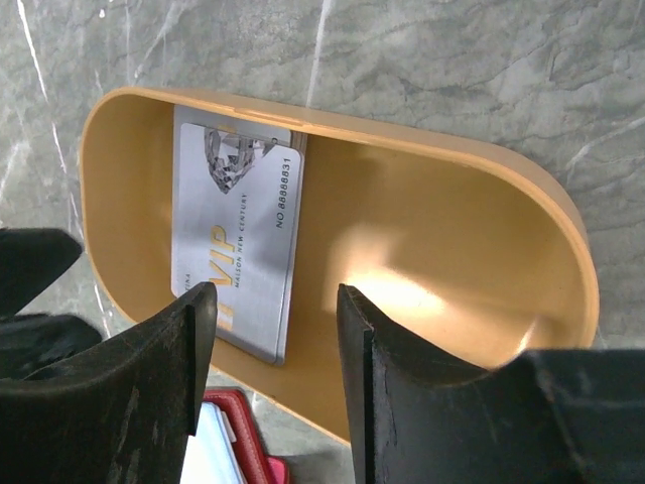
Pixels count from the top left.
**Question:** Between the spot at pixel 163,230 and the spot at pixel 556,147, which is at greater depth? Answer in a sentence.
**Answer:** Ranking the spot at pixel 163,230 and the spot at pixel 556,147 by depth, the farther comes out as the spot at pixel 163,230.

**Question:** What depth does the camera see the spot at pixel 0,150 at? Answer in a sentence.
**Answer:** The distance between the lens and the spot at pixel 0,150 is 29.0 centimetres.

**Question:** Depth estimate for the spot at pixel 144,394, please. Answer in a sentence.
**Answer:** Measured from the camera, the spot at pixel 144,394 is 7.6 centimetres away.

**Question:** Please report the distance between the lens and the spot at pixel 120,258. Tell me briefly.
**Answer:** The depth of the spot at pixel 120,258 is 19.8 centimetres.

**Question:** Say which is more distant from the camera: the spot at pixel 4,191 or the spot at pixel 571,57. Answer in a sentence.
**Answer:** Of the pair the spot at pixel 4,191 and the spot at pixel 571,57, the one farther out is the spot at pixel 4,191.

**Question:** What's the spatial distance between the spot at pixel 0,150 and the spot at pixel 144,394? Answer in a sentence.
**Answer:** Taking depth into account, the spot at pixel 0,150 and the spot at pixel 144,394 are 30.3 centimetres apart.

